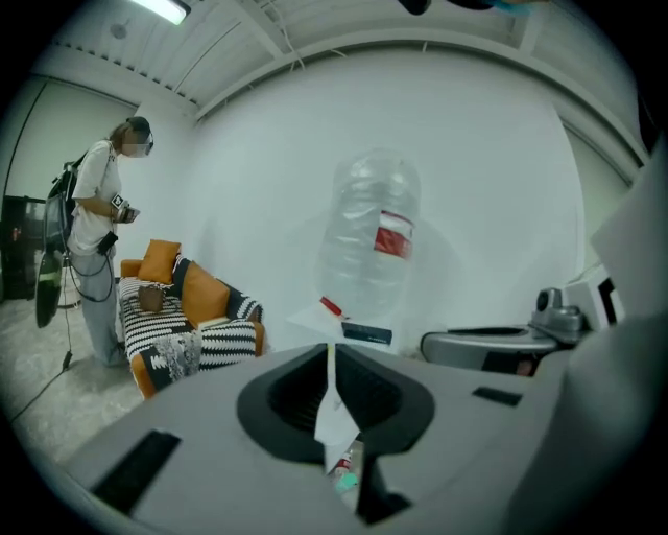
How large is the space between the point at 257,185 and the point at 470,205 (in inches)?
46.57

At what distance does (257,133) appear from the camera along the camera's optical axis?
3.192 ft

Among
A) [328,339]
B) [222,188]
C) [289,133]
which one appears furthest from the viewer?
[222,188]

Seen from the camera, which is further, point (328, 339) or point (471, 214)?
point (471, 214)

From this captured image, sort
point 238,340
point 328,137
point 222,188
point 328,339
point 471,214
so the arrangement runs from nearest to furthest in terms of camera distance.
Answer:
point 328,339
point 471,214
point 238,340
point 328,137
point 222,188

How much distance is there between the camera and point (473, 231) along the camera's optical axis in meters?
0.498

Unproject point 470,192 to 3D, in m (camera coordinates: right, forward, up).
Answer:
(0.574, 0.498, 0.313)

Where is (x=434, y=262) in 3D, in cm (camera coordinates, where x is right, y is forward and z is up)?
(39.9, 55.6, 1.8)

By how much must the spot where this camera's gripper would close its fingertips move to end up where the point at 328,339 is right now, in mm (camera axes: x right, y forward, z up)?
(-19, 250, -120)

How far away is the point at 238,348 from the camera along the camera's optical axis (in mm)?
645

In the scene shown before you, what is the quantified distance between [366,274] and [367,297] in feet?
0.195

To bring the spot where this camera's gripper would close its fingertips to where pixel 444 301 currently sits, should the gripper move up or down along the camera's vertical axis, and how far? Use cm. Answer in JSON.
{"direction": "down", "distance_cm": 8.1}

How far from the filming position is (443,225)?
54.4 cm

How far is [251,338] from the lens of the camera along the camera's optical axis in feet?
2.384

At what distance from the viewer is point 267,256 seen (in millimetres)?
864

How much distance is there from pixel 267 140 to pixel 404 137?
0.934m

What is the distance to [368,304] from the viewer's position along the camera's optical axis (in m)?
0.390

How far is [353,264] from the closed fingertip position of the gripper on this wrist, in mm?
279

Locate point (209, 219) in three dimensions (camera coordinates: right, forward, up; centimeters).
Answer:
(-108.2, 113.9, 41.6)

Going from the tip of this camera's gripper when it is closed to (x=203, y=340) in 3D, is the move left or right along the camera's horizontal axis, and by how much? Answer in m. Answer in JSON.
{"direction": "left", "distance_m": 0.557}

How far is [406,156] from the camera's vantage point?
0.593 m

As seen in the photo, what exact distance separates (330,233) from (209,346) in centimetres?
67.6

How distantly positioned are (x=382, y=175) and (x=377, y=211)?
9.9 centimetres

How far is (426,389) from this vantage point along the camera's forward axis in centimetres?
4.6

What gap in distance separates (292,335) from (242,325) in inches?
20.48

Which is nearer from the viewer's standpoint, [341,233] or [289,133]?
[341,233]

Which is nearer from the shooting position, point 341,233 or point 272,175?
point 341,233
